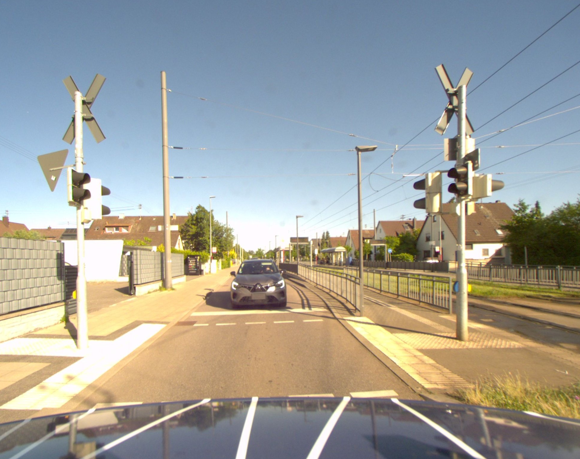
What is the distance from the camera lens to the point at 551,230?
25.5 meters

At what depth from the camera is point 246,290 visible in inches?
314

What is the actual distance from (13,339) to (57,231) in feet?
289

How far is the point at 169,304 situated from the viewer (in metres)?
9.39

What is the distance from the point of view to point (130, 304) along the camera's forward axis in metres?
8.98

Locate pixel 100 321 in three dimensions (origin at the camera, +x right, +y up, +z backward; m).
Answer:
(-5.05, -2.42, -6.39)

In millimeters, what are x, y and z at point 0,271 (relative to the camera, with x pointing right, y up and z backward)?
(-5332, -747, -4270)

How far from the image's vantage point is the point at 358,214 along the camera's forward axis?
788 centimetres

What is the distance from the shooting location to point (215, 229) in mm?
39163

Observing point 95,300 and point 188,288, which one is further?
point 188,288

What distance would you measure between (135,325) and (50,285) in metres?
2.09

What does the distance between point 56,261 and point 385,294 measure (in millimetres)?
11040

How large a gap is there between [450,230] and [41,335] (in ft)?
157

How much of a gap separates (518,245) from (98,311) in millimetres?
29513

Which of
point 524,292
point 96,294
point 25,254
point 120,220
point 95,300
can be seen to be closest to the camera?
point 25,254

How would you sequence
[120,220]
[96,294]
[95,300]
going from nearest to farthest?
[95,300]
[96,294]
[120,220]

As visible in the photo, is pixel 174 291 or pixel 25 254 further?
pixel 174 291

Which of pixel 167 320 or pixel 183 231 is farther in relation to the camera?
pixel 183 231

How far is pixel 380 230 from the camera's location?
2549 inches

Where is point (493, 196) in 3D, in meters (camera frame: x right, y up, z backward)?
(3.33, 0.51, -5.13)

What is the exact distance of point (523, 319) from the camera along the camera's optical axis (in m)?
7.42

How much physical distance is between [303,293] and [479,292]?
6828 mm

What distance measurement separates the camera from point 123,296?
10.9 meters
